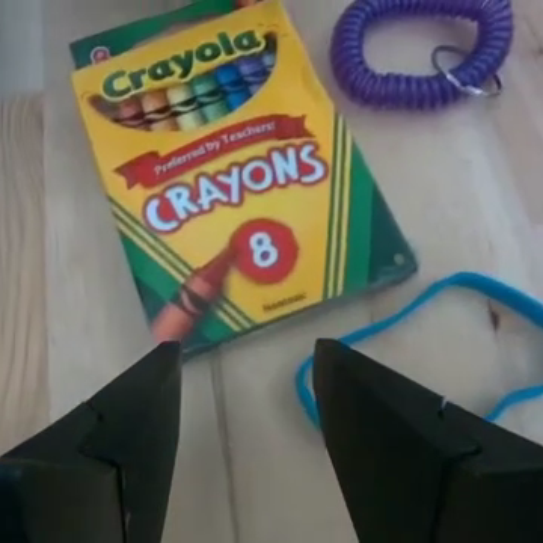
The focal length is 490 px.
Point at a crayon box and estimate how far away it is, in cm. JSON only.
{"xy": [260, 231], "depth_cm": 13.1}
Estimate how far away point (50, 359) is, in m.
0.14
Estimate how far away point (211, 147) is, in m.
0.14
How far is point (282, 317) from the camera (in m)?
0.13
